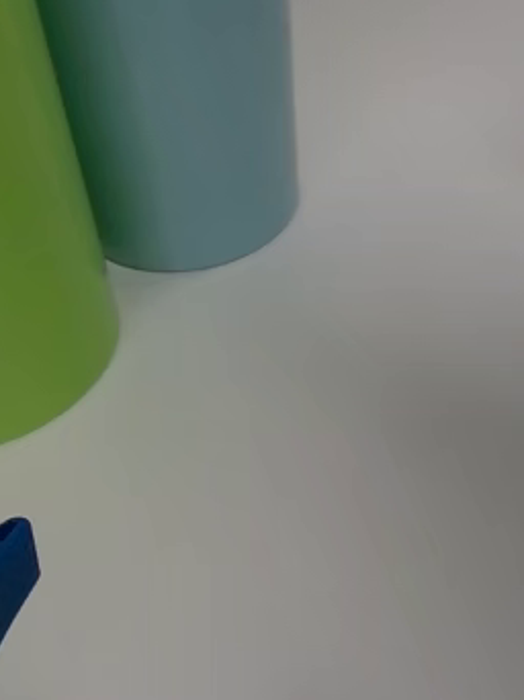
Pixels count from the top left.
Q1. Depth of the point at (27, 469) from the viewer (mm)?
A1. Its depth is about 417 mm.

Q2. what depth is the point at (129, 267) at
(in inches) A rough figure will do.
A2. The depth is 20 in.

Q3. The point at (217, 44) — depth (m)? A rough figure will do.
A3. That's 0.40 m.

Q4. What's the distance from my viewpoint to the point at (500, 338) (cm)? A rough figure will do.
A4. Roughly 44 cm from the viewpoint.

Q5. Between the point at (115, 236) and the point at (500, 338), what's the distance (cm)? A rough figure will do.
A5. They're about 24 cm apart.

